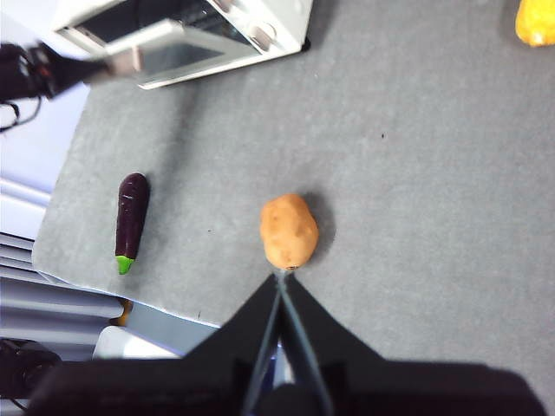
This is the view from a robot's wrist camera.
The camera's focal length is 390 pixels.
How long is the purple eggplant, as best you can tell? Use a full sentence.
Answer:
The real-world length of the purple eggplant comes to approximately 16.4 cm.
